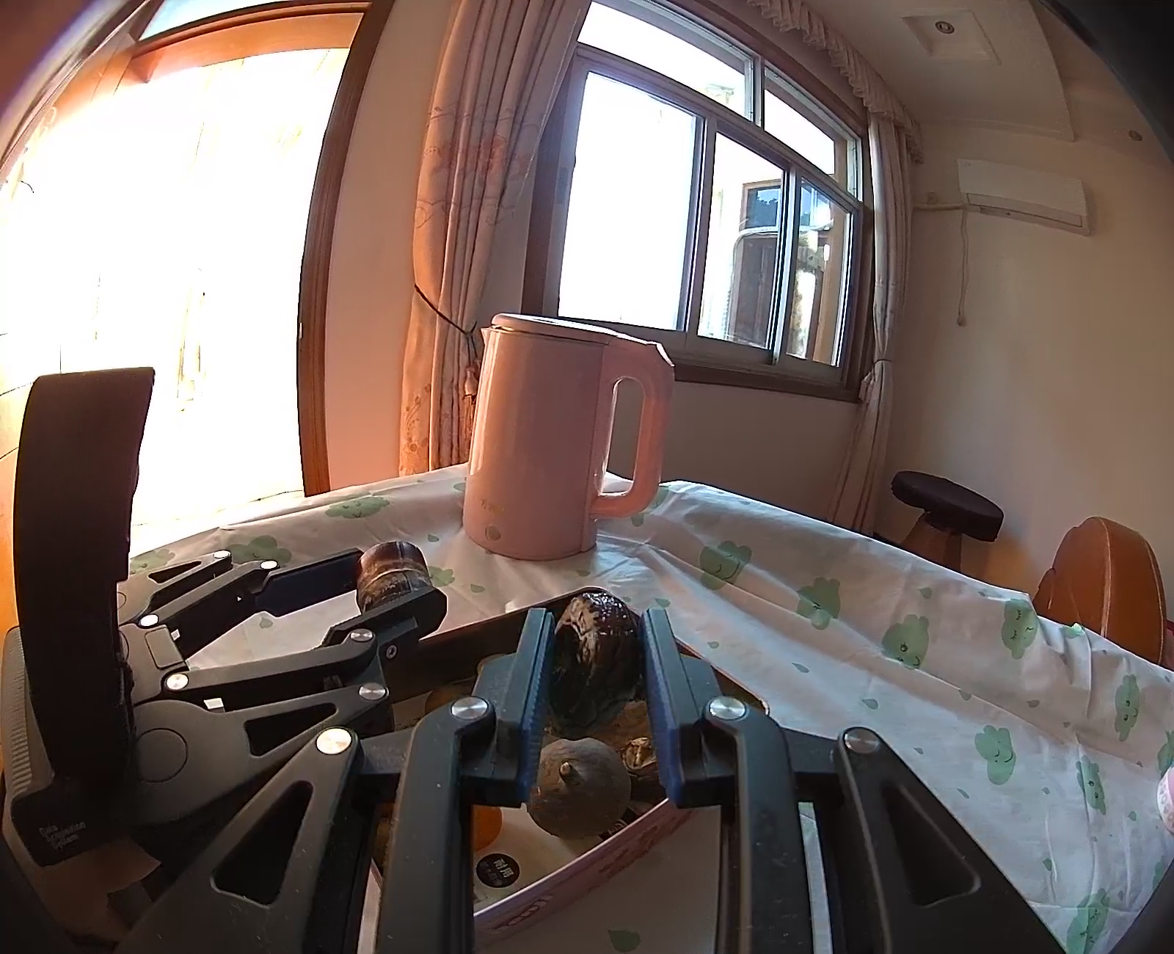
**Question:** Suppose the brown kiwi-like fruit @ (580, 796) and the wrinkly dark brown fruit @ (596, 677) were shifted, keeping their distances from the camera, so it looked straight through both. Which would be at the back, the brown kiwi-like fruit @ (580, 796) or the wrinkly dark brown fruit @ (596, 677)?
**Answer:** the brown kiwi-like fruit

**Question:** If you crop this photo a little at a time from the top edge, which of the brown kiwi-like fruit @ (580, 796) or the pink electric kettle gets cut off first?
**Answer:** the pink electric kettle

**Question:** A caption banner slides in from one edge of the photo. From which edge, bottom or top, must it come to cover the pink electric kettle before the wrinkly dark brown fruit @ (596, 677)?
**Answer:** top

